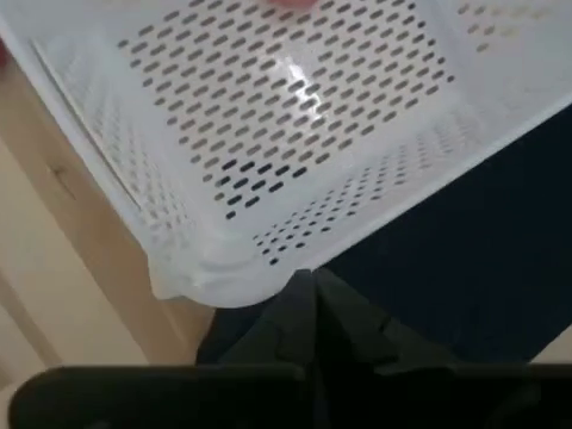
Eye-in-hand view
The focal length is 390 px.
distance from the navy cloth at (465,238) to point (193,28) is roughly 0.185 m
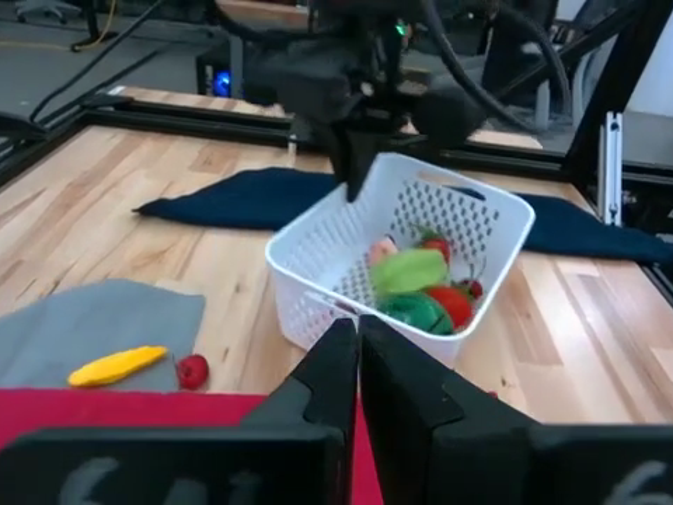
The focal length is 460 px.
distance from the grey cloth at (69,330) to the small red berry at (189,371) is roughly 0.101 m
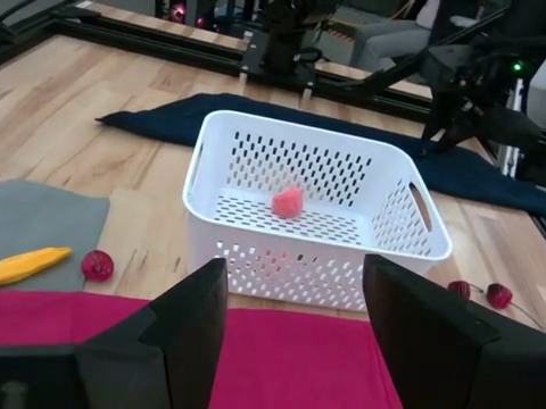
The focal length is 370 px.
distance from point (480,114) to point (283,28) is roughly 0.301 m
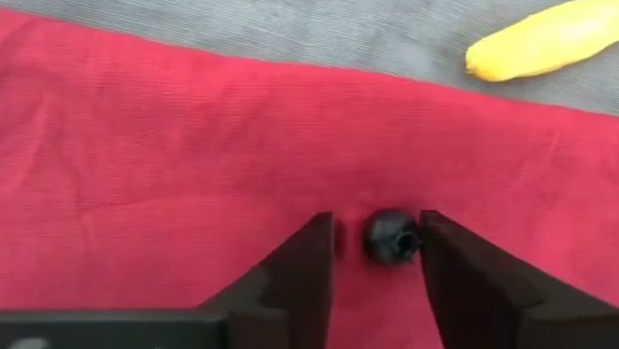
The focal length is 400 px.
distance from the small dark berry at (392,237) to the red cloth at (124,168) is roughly 0.067 m
